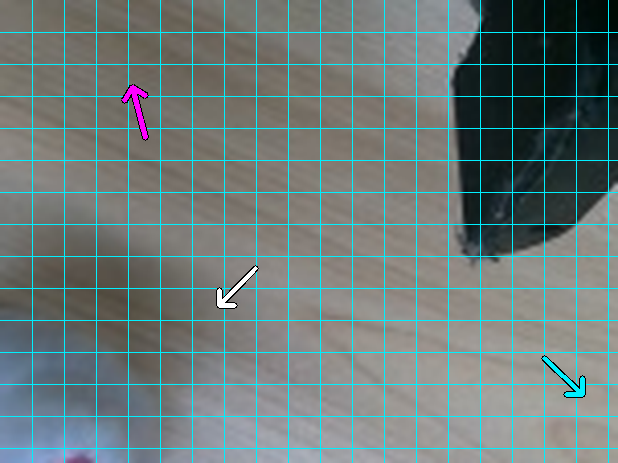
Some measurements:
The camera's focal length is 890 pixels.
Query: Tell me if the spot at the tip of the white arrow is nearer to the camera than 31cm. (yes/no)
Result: yes
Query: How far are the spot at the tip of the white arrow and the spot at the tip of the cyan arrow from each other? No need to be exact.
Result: 7cm
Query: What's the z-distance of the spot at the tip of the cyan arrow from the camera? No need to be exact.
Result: 17cm
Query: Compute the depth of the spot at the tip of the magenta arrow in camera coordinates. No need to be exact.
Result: 15cm
